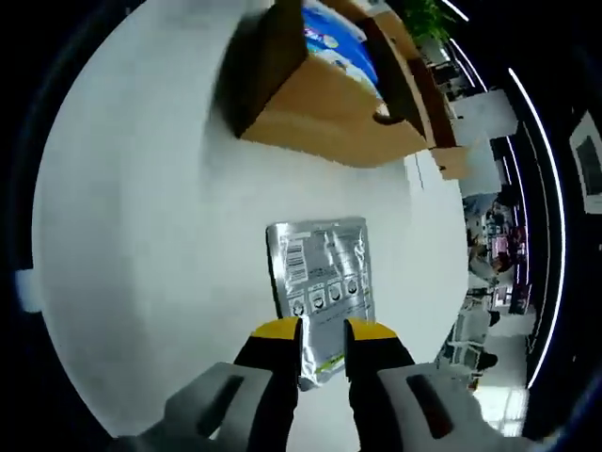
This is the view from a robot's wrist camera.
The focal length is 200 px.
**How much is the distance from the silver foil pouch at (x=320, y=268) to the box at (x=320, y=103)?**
roughly 5 inches

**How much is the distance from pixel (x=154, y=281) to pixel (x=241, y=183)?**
roughly 4 inches

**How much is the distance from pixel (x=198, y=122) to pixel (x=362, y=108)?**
roughly 5 inches

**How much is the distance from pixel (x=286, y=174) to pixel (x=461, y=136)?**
roughly 44 inches

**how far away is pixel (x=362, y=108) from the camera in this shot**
Depth: 4 inches.

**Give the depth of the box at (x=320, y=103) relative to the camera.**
That's 4 inches.

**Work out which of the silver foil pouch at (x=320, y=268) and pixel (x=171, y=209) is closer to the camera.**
It looks like pixel (x=171, y=209) is nearer.

